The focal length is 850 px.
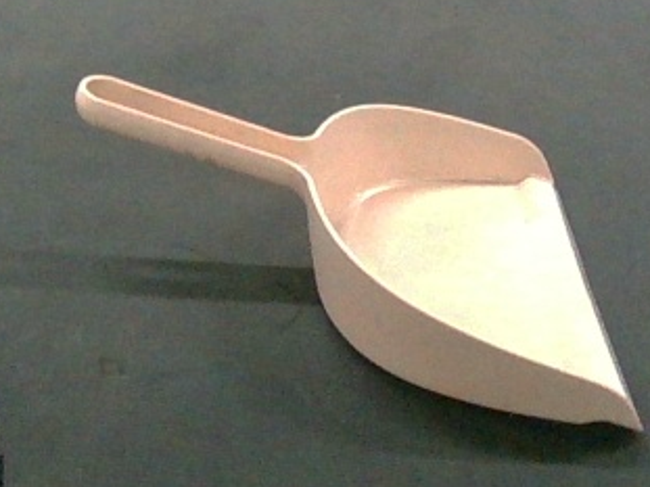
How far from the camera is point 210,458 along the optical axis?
0.353 meters

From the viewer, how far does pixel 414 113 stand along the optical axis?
0.534 meters

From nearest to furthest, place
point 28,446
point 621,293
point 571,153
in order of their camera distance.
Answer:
point 28,446
point 621,293
point 571,153

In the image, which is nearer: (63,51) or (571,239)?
(571,239)

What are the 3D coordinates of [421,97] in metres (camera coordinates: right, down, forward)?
(0.079, -0.122, 0.690)

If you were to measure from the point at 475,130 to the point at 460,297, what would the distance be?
0.142m

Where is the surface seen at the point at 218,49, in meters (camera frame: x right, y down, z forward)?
(-0.096, -0.176, 0.742)

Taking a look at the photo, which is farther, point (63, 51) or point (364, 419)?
point (63, 51)

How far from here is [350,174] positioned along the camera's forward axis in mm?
508

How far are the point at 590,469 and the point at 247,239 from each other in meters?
0.221

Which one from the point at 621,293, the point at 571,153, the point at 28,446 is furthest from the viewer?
the point at 571,153

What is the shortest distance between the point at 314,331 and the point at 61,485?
144mm

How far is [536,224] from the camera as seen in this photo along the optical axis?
1.703ft

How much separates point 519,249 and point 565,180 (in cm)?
11.3

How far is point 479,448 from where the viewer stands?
0.371m

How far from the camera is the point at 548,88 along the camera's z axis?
0.732 metres

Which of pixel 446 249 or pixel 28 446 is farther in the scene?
pixel 446 249

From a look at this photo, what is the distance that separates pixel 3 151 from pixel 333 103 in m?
0.255

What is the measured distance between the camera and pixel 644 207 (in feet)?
1.845

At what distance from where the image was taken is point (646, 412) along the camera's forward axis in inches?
15.72

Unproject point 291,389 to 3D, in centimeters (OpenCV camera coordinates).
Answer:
(-1.6, 6.7, 38.9)

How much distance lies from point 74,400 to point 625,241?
1.116ft

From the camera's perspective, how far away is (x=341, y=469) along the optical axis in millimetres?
356
